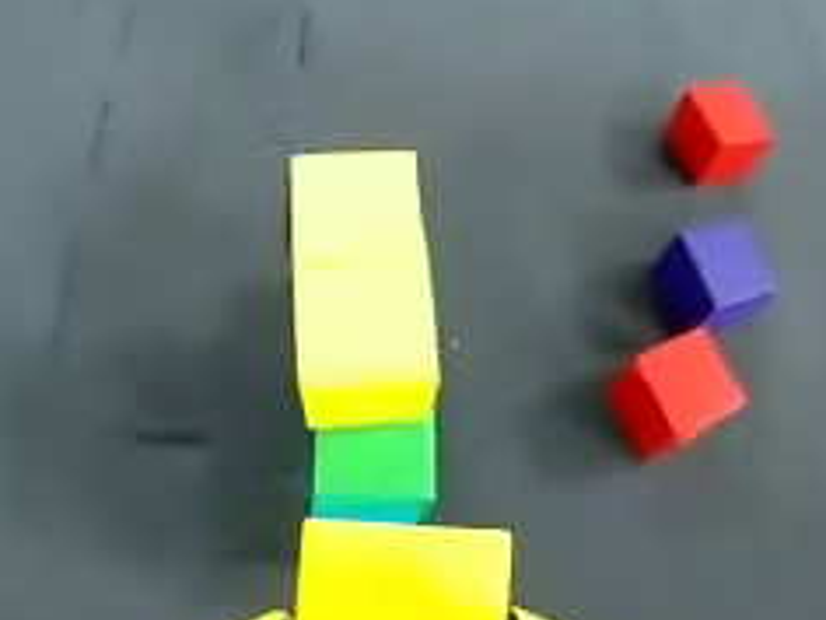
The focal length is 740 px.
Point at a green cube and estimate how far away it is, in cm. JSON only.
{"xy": [372, 474], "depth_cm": 17.9}
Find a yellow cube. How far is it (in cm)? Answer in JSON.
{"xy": [404, 604], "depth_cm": 10.5}
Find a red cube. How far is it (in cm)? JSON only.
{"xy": [677, 394], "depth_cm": 22.3}
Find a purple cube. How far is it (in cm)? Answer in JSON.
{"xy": [715, 281], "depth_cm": 23.8}
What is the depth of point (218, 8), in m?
0.31
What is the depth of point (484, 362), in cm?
25.6
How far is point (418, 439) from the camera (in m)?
0.18
